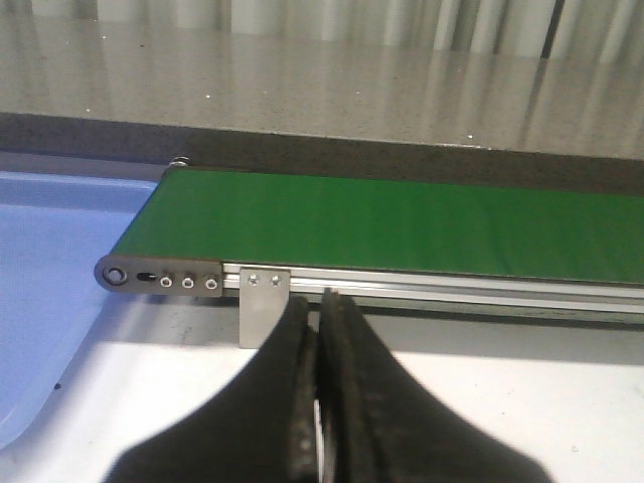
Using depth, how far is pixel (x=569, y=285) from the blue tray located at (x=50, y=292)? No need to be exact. about 38 centimeters
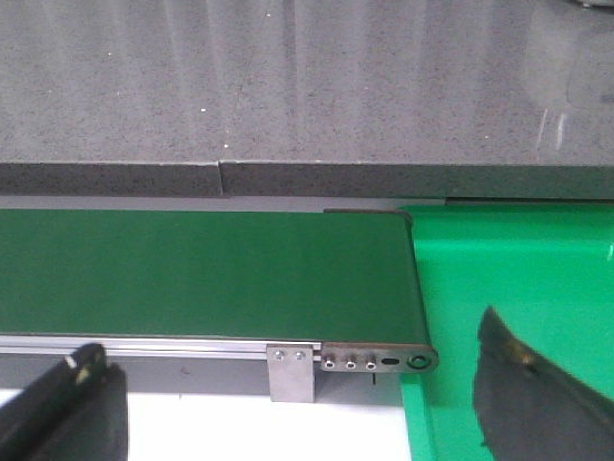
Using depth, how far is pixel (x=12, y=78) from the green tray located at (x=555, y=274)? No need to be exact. about 67 centimeters
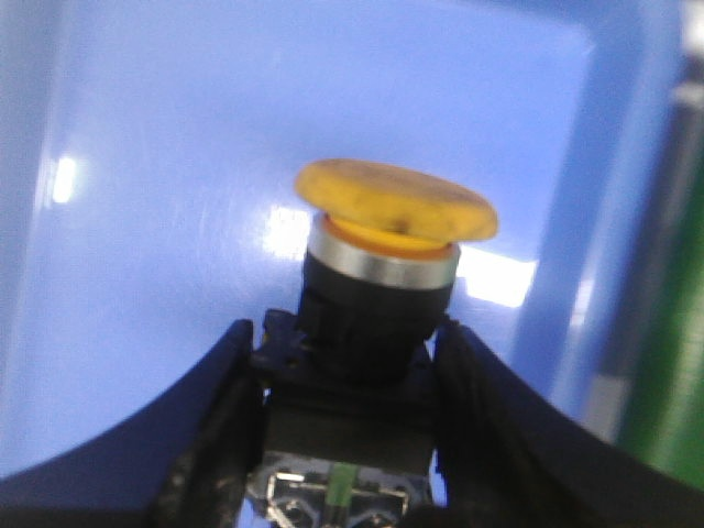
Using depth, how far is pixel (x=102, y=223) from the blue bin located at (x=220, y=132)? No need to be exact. about 6 centimeters
